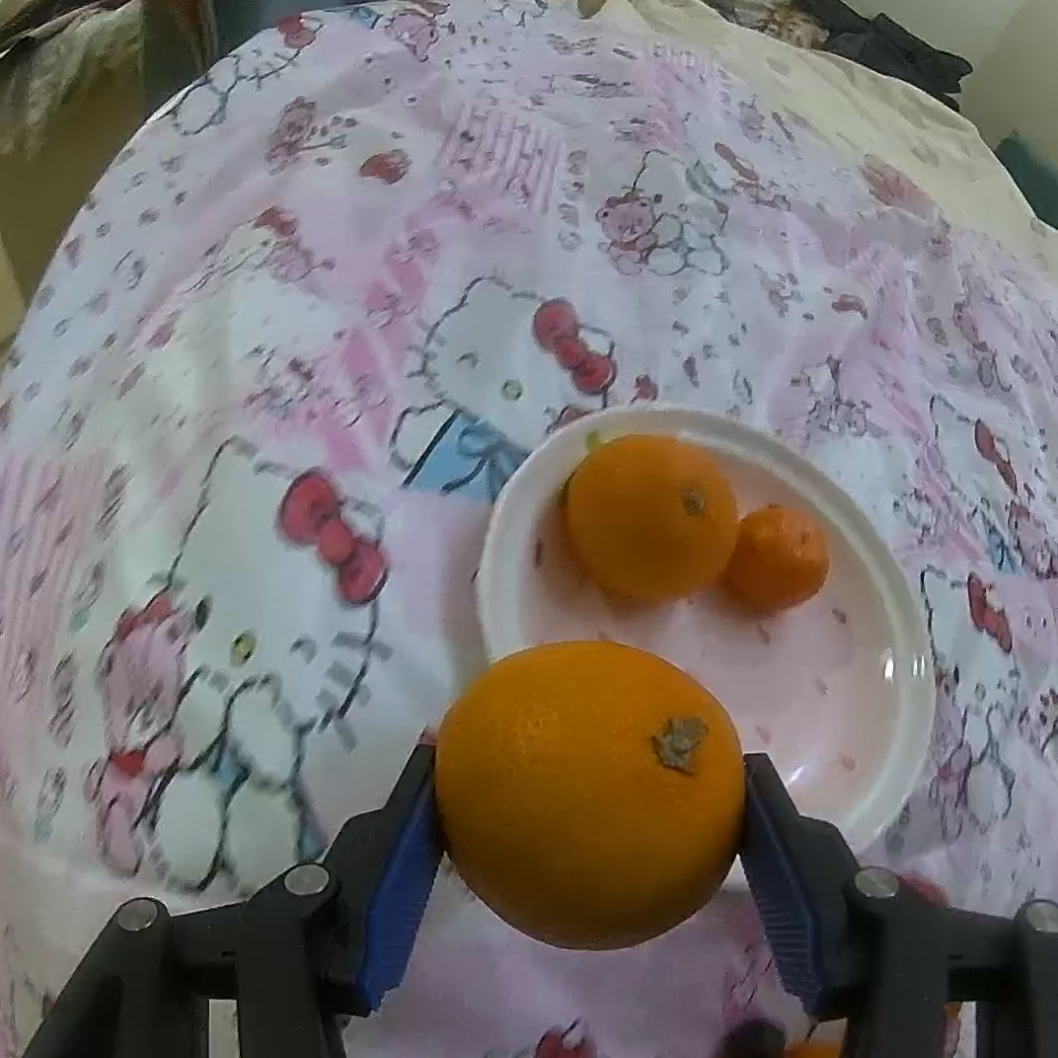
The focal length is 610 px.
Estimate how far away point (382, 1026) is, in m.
0.134
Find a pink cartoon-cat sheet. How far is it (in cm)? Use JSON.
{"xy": [271, 392], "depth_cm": 18.3}
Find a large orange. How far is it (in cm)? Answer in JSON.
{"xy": [587, 792], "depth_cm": 8.9}
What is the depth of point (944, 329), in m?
0.398
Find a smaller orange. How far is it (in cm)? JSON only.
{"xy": [777, 558], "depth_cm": 23.2}
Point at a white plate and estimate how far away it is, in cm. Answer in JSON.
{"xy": [873, 688], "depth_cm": 24.7}
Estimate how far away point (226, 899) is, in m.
0.128
